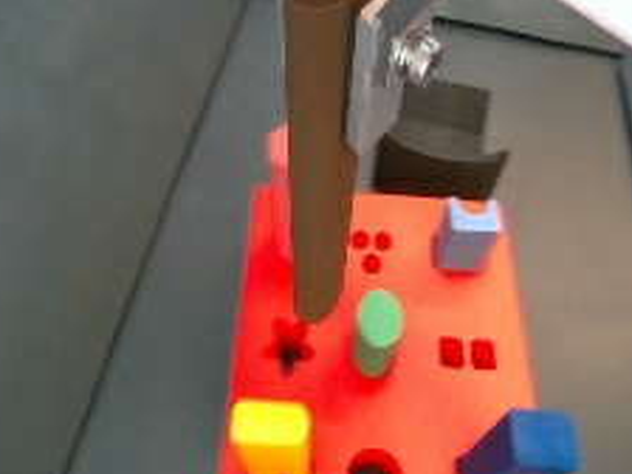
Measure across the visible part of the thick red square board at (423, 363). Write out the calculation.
Physical size ≈ 22.9 cm
Endpoints: (235, 363), (529, 363)
Apparent size = 529 − 235 = 294 px
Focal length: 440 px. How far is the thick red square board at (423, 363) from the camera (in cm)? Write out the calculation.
Distance = focal length × physical size ÷ apparent size = 440 × 22.9 ÷ 294 = 34.3 cm
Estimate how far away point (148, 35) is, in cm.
48.3
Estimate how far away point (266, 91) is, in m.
0.544
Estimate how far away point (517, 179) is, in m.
0.483
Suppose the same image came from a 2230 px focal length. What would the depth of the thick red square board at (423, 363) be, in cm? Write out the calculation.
Distance = focal length × physical size ÷ apparent size = 2230 × 22.9 ÷ 294 = 173.7 cm
